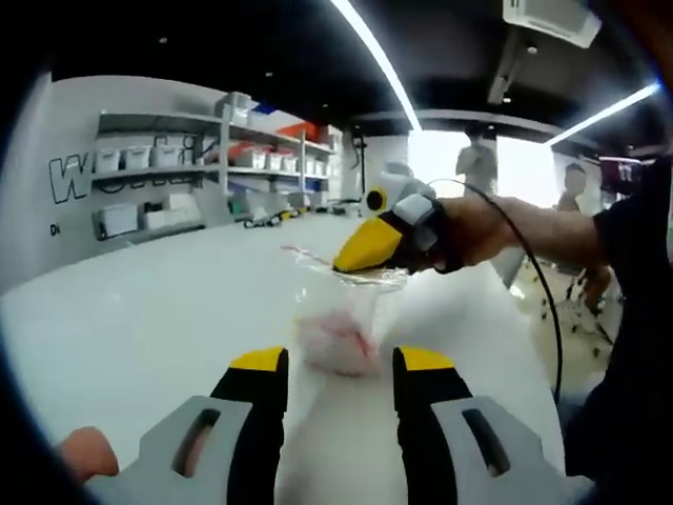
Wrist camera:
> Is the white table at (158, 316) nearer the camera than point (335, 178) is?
yes
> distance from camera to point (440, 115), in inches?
161.0 inches
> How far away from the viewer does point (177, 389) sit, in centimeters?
11.7 centimeters
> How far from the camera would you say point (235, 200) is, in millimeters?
2624 millimeters
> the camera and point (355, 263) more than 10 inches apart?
no
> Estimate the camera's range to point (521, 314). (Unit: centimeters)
22.2 centimeters
